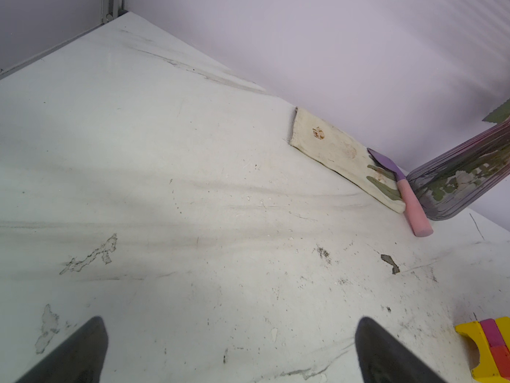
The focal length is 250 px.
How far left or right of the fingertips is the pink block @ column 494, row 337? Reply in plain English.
About 12.3in to the right, I think.
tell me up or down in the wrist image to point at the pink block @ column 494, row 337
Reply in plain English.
I'd say down.
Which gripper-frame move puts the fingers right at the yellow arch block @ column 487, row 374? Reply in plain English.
Should be 11.7in to the right, 8.6in down and 4.1in forward.
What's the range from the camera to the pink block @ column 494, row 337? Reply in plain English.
Approximately 11.6in.
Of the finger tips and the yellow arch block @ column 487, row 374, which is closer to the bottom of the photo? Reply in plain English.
The yellow arch block @ column 487, row 374 is nearer the bottom of the photo than the finger tips.
